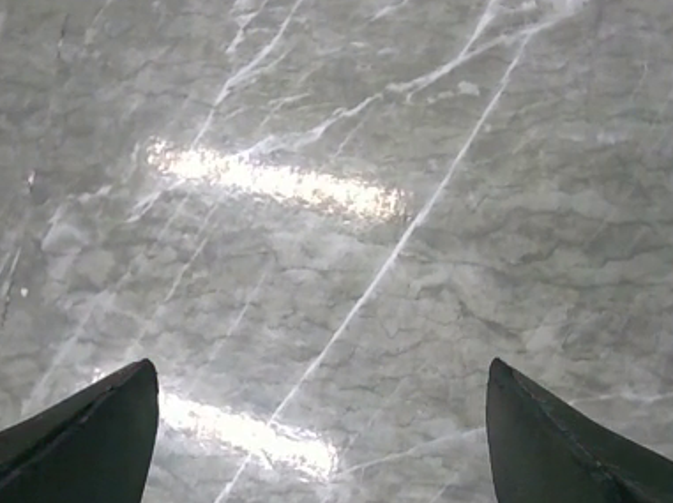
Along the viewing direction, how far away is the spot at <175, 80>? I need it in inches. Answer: 12.8 inches
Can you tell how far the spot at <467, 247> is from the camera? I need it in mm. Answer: 286 millimeters
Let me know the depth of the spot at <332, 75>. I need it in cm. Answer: 30.5 centimeters
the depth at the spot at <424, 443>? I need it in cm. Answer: 28.6 centimeters
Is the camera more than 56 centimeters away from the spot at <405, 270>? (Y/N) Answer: N
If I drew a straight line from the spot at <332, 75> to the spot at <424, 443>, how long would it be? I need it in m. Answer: 0.162 meters
